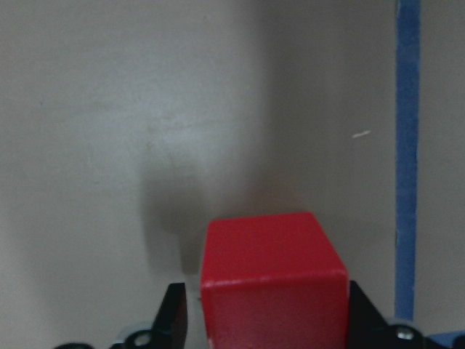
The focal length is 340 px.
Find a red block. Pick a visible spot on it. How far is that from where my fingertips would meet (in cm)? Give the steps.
Where the fingertips would meet: at (260, 296), depth: about 16.0 cm
Red block: at (275, 280), depth: about 11.5 cm
Forward = object depth - fingertip depth = 11.5 - 16.0 = -4.5 cm
Right of the fingertips: about 0.2 cm
Down from the fingertips: about -2.2 cm
Straight-line distance = sqrt(forward^2 + right^2 + down^2) = sqrt((-4.5)^2 + 0.2^2 + (-2.2)^2) = 5.0 cm
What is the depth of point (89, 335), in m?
0.18
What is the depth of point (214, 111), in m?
0.15
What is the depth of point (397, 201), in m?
0.16
